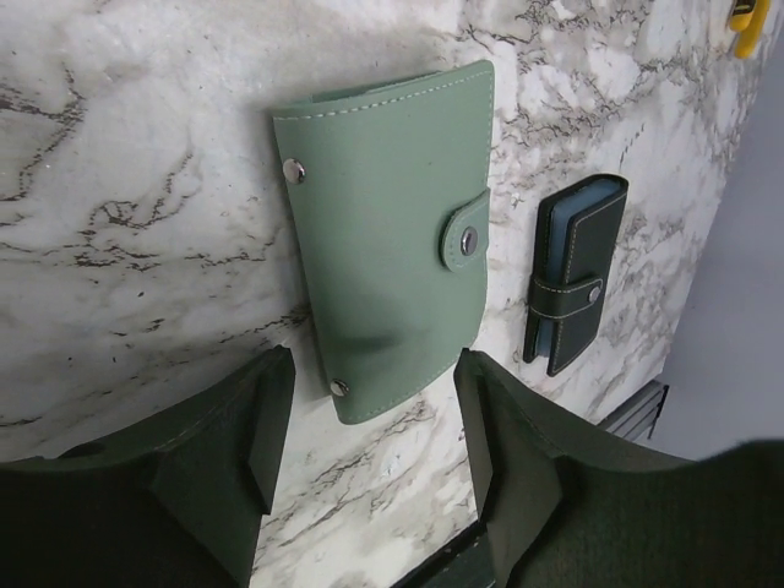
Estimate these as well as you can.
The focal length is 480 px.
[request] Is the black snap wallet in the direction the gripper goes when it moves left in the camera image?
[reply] No
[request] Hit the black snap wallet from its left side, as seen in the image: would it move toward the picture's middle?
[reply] No
